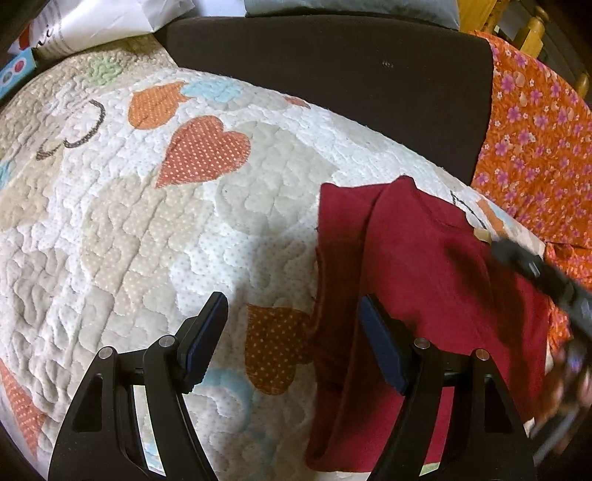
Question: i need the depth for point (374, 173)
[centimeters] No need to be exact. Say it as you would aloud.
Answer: Twenty-four centimetres.

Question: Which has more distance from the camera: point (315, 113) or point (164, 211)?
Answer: Point (315, 113).

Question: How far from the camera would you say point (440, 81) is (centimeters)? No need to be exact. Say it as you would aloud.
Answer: Twenty-three centimetres.

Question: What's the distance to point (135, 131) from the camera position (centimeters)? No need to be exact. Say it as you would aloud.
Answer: Eighteen centimetres.

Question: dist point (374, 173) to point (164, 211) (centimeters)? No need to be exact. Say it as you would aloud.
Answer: Twenty-two centimetres.

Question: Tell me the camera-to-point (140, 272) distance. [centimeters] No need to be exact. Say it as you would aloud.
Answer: Fourteen centimetres.

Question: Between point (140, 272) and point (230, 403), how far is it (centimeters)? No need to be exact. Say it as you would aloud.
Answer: Eleven centimetres.

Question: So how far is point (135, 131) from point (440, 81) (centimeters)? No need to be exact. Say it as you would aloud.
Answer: Forty-one centimetres.

